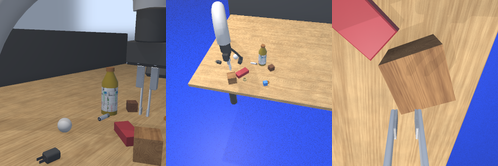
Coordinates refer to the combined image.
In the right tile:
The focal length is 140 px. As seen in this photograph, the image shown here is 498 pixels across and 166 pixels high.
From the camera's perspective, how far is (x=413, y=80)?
13.2 centimetres

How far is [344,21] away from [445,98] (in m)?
0.127

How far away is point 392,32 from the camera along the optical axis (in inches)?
5.56

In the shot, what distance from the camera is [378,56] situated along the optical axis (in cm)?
18.1

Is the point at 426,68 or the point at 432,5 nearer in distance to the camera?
the point at 426,68

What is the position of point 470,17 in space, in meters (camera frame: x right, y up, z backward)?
(0.063, 0.075, -0.162)

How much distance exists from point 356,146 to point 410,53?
22.5cm

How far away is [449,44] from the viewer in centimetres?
17.6

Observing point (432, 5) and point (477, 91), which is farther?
point (477, 91)

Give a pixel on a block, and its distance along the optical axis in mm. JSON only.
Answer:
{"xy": [356, 23], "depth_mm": 136}

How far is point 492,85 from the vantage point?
127.8 centimetres

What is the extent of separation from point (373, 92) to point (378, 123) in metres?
0.060

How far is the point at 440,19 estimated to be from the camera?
16.2 cm

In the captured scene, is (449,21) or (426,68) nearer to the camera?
(426,68)

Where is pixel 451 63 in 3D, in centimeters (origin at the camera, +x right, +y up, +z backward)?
(4.9, 2.7, -18.7)

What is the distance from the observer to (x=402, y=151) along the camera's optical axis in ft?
0.876

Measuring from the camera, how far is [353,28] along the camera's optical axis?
13.9cm

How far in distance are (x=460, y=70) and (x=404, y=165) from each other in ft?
0.740
